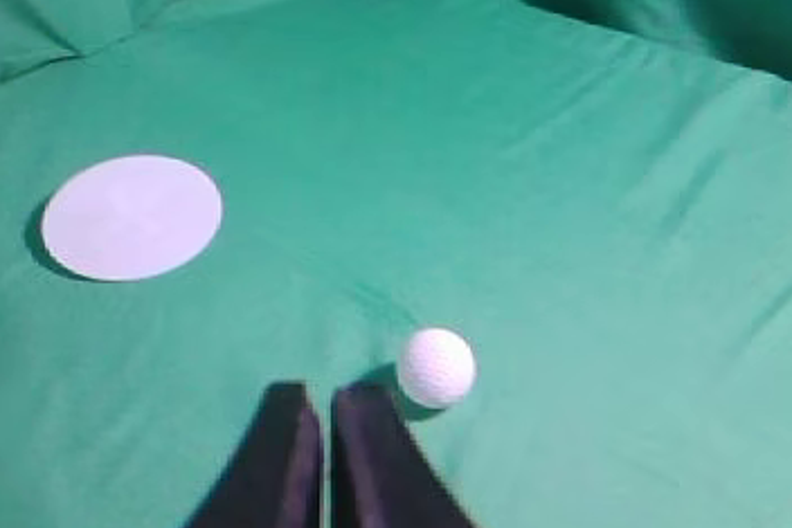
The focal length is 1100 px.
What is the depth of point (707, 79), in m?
0.804
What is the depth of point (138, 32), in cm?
100.4
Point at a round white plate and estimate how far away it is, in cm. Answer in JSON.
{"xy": [131, 219], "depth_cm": 74.8}
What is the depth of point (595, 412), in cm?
55.9
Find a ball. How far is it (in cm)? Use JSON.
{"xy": [437, 367], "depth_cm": 54.9}
